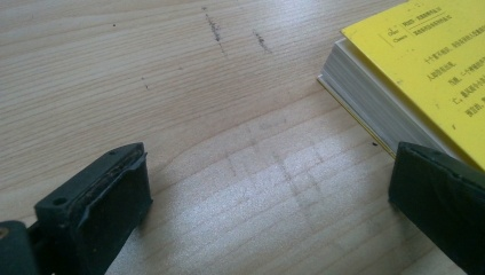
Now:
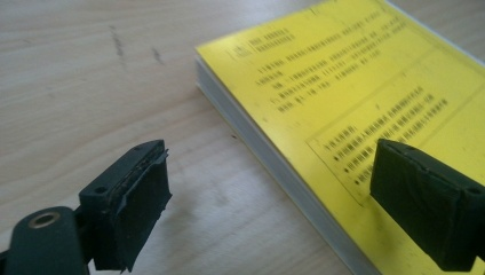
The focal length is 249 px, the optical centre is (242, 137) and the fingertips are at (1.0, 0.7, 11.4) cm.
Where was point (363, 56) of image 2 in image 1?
out of view
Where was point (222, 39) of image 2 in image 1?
[368, 19]
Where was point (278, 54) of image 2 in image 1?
[440, 39]
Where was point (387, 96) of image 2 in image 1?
out of view
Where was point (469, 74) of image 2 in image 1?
out of view
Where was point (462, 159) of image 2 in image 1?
out of view
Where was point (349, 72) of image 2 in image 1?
out of view
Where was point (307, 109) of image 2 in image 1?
out of view
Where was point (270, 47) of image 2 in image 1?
[428, 30]
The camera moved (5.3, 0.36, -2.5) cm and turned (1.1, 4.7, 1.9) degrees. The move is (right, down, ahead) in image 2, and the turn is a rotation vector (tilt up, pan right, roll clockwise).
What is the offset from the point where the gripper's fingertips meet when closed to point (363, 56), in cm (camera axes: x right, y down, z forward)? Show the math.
Match in image 1: out of view, so can't triangulate
Estimated depth ≈ 14.4 cm
Right of the camera = (x - centre x) × depth / focal length = (363 - 242) × 14.4 / 249 = 7.0 cm
Down from the camera = (y - centre y) × depth / focal length = (56 - 137) × 14.4 / 249 = -4.7 cm
Offset = (right, down, depth) - fingertips = (7.0, -4.7, 14.4) - (1.0, 0.7, 11.4) = (6.0, -5.4, 3.0) cm
Between the fingers? no
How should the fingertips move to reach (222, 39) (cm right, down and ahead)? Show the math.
Match in image 1: (368, 19)
Lens distortion: small
With the camera's turn undone = (368, 19) rotated by (-1.1, -4.7, -1.9) degrees = (339, 25)
Disparity in x = 339 - 222 = 117 px
Pixels from centre = 339 - 242 = 97 px
Depth = (focal length × move right - pixels from centre × move ahead) / disparity = (249 × 5.3 - 97 × (-2.5)) / 117 = (1319.7 - (-242.5)) / 117 = 1562.2 / 117 = 13.4 cm
Right of the camera = (x - centre x) × depth / focal length = (222 - 242) × 13.4 / 249 = -1.1 cm
Down from the camera = (y - centre y) × depth / focal length = (39 - 137) × 13.4 / 249 = -5.3 cm
Offset = (right, down, depth) - fingertips = (-1.1, -5.3, 13.4) - (1.0, 0.7, 11.4) = (-2.1, -6.0, 2.0) cm
Between the fingers? no
